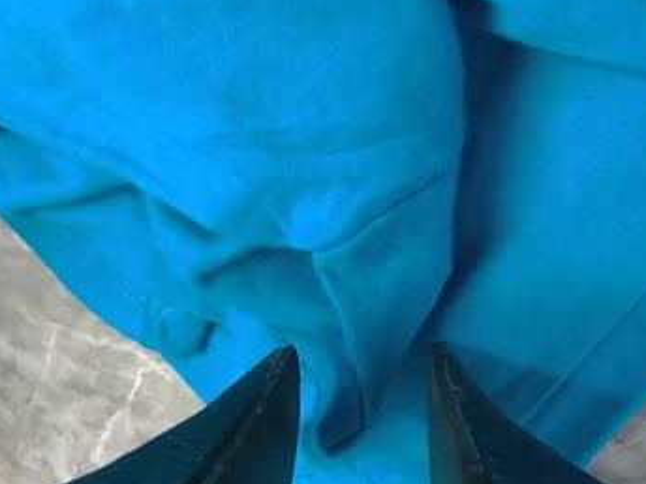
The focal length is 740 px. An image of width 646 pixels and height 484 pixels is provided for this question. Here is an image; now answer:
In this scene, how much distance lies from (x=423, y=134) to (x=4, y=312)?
0.173 meters

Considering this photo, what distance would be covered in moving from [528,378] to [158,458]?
7.5 cm

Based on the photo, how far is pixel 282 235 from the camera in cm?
12.5

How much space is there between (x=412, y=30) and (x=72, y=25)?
0.055 metres

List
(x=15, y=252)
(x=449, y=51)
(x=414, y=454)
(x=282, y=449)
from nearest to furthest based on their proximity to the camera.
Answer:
(x=449, y=51), (x=282, y=449), (x=414, y=454), (x=15, y=252)

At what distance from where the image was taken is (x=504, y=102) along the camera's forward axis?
0.127 meters

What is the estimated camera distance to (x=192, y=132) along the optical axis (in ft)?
0.396

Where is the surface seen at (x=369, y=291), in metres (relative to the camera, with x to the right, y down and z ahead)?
(0.008, 0.009, 0.126)

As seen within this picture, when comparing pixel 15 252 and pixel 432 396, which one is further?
pixel 15 252

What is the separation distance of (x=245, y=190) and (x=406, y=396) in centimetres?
6.2

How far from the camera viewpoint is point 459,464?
88 mm

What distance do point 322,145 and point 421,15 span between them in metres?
0.024

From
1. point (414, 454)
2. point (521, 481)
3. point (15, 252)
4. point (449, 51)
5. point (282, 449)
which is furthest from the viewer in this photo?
point (15, 252)

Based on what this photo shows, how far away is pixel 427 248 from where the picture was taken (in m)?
0.125

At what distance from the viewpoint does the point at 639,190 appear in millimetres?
117

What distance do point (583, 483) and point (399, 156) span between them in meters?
0.055

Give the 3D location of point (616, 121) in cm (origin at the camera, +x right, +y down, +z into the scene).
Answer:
(4.8, -2.0, 11.6)

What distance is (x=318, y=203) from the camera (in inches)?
4.66

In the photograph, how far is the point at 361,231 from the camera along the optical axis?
11.9 centimetres

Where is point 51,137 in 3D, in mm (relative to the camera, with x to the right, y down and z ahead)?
(-49, -19, 139)

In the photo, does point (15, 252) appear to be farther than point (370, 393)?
Yes

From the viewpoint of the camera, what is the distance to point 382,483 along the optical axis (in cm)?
16.4

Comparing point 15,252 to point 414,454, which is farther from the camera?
point 15,252
